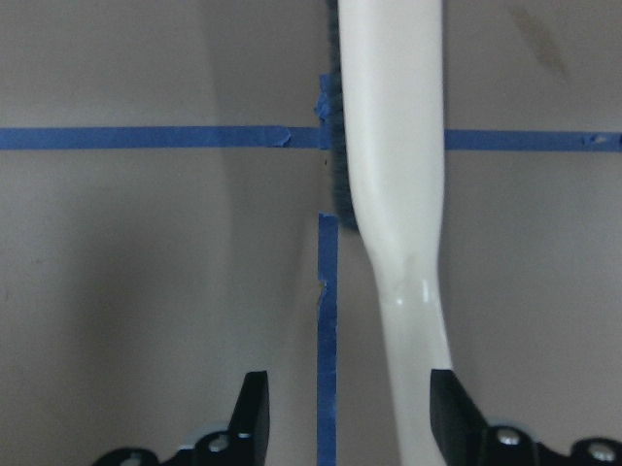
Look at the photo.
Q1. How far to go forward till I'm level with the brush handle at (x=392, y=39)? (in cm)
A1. 2.8 centimeters

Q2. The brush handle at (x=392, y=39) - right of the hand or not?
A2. Yes

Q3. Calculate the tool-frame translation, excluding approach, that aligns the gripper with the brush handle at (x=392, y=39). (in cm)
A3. 1.8 centimeters to the right and 13.0 centimeters up

